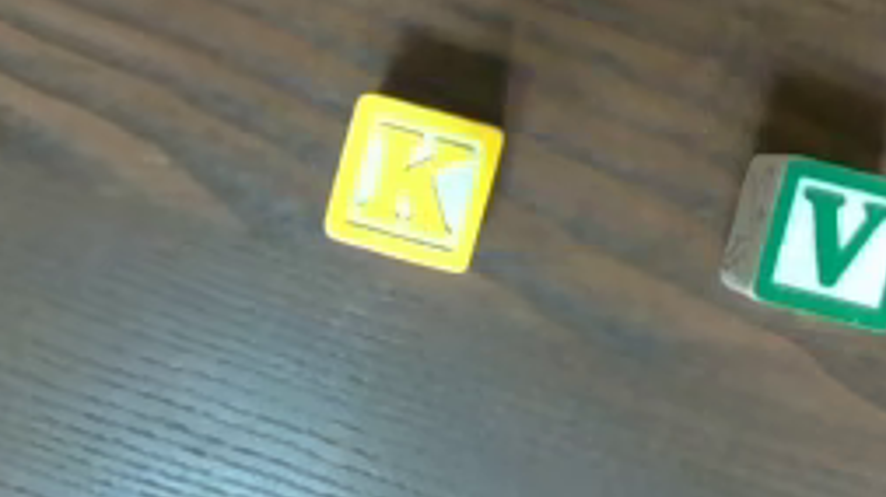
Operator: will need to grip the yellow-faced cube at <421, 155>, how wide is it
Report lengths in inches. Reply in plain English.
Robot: To grasp the yellow-faced cube at <421, 155>, the gripper must open about 1.2 inches.
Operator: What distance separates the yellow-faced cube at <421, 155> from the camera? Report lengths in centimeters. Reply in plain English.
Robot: From where the picture was taken, the yellow-faced cube at <421, 155> is about 22.6 centimeters away.
